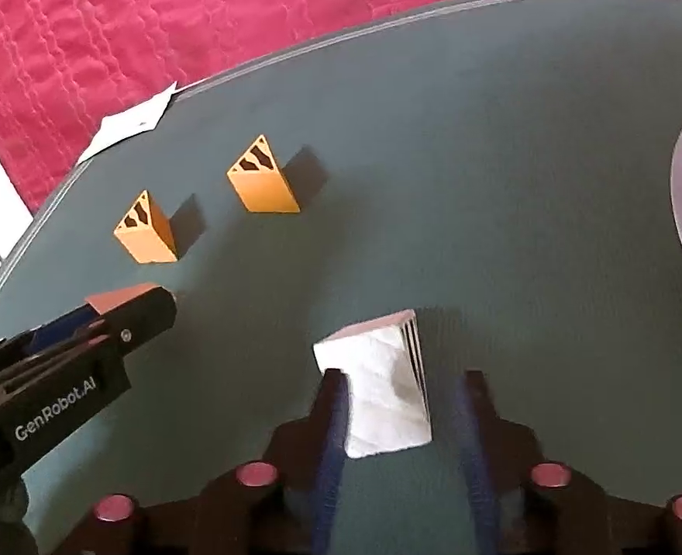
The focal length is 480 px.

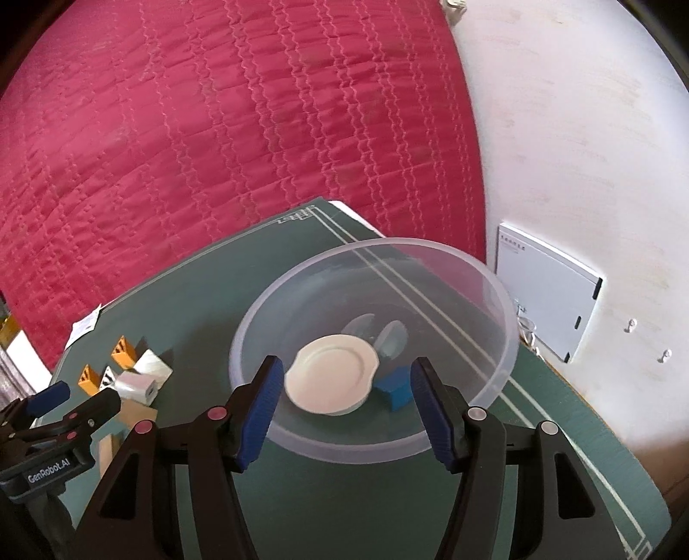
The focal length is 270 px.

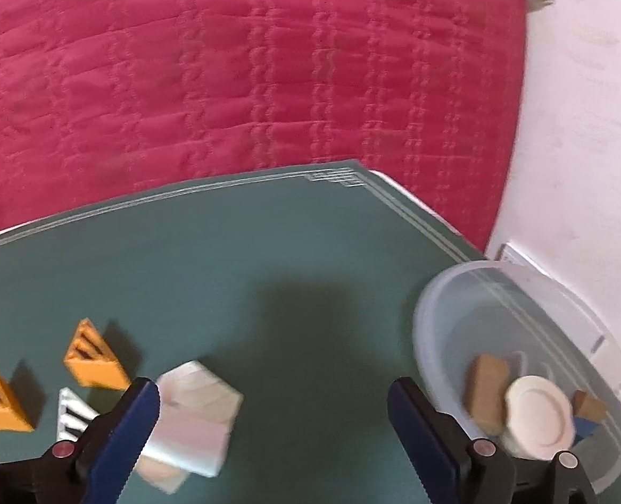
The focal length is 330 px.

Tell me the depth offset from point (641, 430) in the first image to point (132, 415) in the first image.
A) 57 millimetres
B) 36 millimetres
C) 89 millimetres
C

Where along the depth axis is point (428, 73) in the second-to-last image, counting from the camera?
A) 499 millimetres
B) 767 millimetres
A

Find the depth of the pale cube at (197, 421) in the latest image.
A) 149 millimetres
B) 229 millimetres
A

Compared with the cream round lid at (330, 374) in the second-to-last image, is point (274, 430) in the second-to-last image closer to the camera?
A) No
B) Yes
B

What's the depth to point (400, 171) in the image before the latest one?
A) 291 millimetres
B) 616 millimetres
B

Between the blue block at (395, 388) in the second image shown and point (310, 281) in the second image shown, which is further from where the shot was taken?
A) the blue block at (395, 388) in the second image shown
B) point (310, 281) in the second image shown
B

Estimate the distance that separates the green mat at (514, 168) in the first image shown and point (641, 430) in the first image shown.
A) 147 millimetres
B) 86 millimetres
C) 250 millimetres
A

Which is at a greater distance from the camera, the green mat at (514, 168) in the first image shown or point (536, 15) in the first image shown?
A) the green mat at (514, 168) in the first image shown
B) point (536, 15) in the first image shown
B

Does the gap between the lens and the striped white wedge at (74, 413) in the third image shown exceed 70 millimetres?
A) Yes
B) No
A

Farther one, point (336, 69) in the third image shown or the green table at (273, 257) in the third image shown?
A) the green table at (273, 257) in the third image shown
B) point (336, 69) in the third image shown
B

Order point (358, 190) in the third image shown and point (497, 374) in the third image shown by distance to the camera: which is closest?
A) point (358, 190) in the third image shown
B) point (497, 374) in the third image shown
B

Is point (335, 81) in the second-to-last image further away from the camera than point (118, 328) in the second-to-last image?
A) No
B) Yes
B

